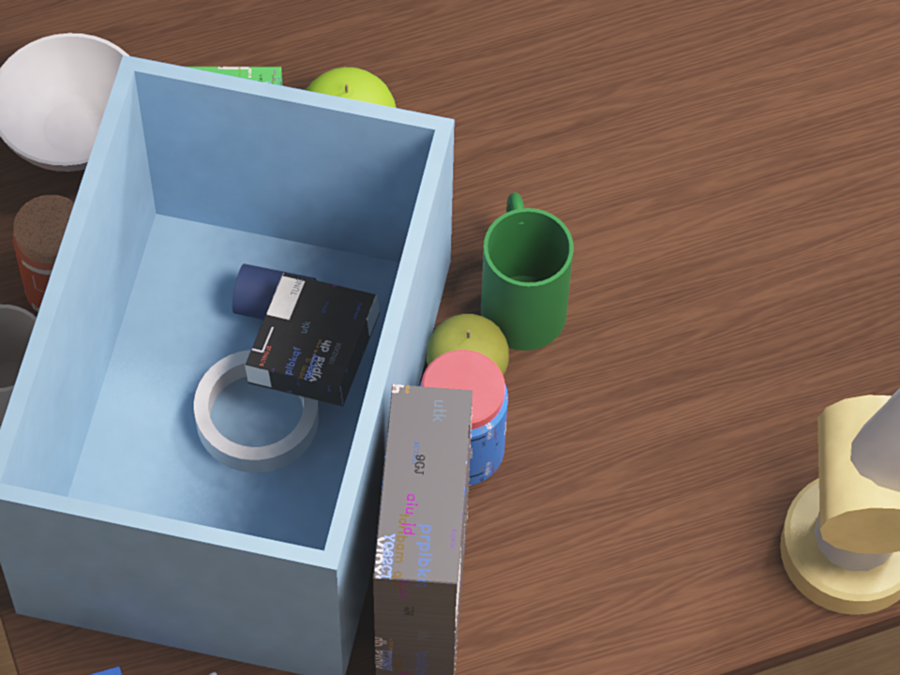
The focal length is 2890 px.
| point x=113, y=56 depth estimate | 243 cm |
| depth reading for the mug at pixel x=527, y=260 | 235 cm |
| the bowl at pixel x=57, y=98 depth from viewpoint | 245 cm |
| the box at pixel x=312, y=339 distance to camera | 226 cm |
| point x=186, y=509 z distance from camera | 228 cm |
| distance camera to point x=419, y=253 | 214 cm |
